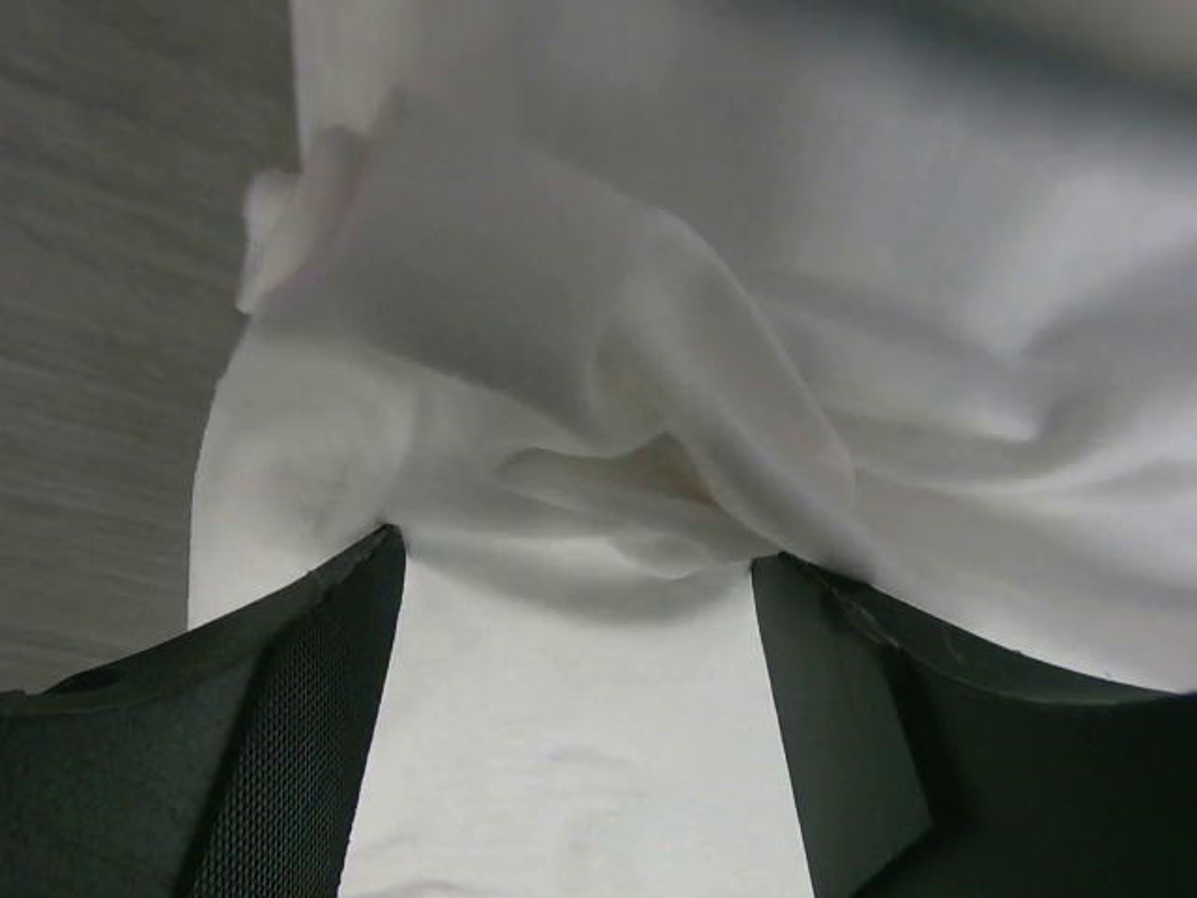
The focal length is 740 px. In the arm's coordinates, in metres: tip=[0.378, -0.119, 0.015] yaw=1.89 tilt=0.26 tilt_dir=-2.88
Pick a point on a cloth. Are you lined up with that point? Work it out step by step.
Cloth: at (696, 289)
Spot straight below the gripper: (583, 542)
Offset right in the picture ≈ 0.017 m
Offset up in the picture ≈ 0.055 m
Picture right, in the arm's axes = (cos(yaw), sin(yaw)) = (cos(1.89), sin(1.89)) = (-0.314, 0.949)
Picture up, in the arm's axes = (-sin(yaw), cos(yaw)) = (-0.949, -0.314)
Move = offset right × picture right + offset up × picture up = 0.017 × (-0.314, 0.949) + 0.055 × (-0.949, -0.314) = (-0.058, -0.001) m
New position = tip + move = (0.378, -0.119) + (-0.058, -0.001) = (0.320, -0.120) m
Distance to move = √((-0.058)² + (-0.001)²) = 0.058 m
Lined up (within 0.02 m)? 0.058 ≥ 0.02, so no
